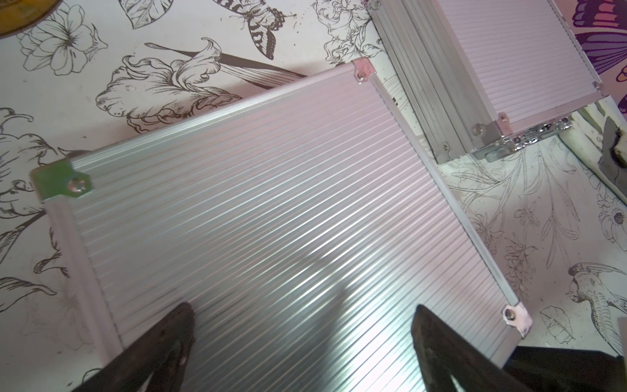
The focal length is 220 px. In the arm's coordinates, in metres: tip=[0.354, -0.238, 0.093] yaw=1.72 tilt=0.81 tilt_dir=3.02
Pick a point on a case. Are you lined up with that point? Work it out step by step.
Case: pixel (279, 211)
Going straight down, the gripper lands at: (295, 310)
Offset right in the image ≈ -0.009 m
Offset up in the image ≈ 0.047 m
Image right, in the arm's axes = (cos(yaw), sin(yaw)) = (cos(1.72), sin(1.72)) = (-0.149, 0.989)
Image up, in the arm's axes = (-sin(yaw), cos(yaw)) = (-0.989, -0.149)
Move = offset right × image right + offset up × image up = -0.009 × (-0.149, 0.989) + 0.047 × (-0.989, -0.149) = (-0.045, -0.016) m
Target = tip + move = (0.354, -0.238) + (-0.045, -0.016) = (0.309, -0.254) m
Length of the move = √((-0.045)² + (-0.016)²) = 0.048 m
Lined up (within 0.02 m)? 0.048 ≥ 0.02, so no
